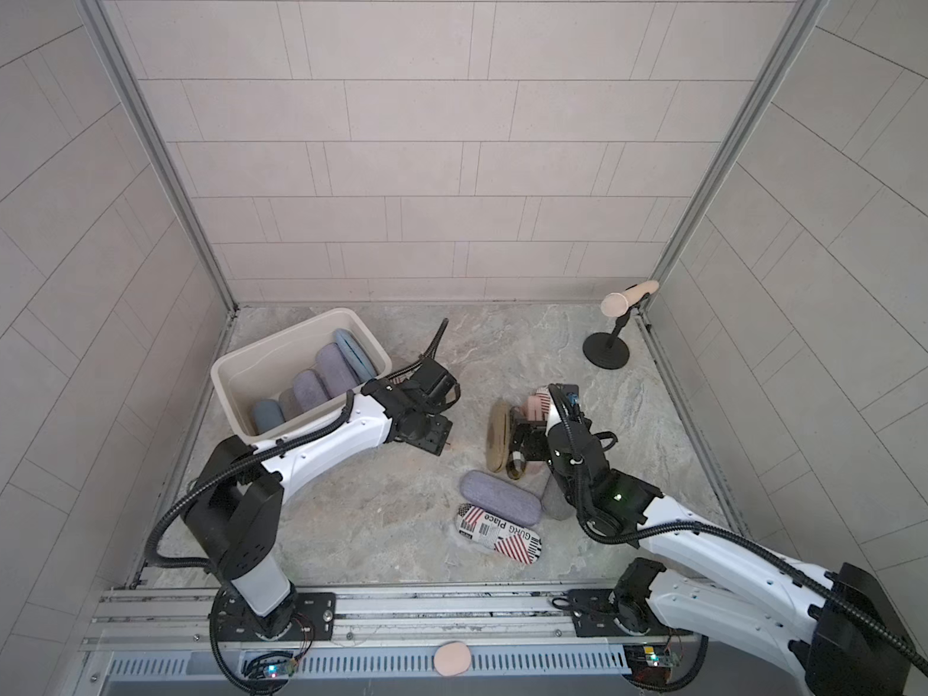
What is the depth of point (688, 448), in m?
0.949
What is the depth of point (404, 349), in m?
1.123
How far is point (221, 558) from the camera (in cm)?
43.6
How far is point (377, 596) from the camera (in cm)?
76.6
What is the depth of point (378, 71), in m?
0.816
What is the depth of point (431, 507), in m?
0.866
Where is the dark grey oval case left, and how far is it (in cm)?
(289, 403), 97.3 cm
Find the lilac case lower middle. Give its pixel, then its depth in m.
(308, 390), 0.952 m
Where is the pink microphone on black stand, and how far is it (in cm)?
(603, 350), 110.4 cm
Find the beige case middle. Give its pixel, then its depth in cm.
(499, 452), 87.9 cm
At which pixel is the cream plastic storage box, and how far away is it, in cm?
(259, 371), 91.5 cm
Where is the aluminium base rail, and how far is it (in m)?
(513, 612), 0.754 m
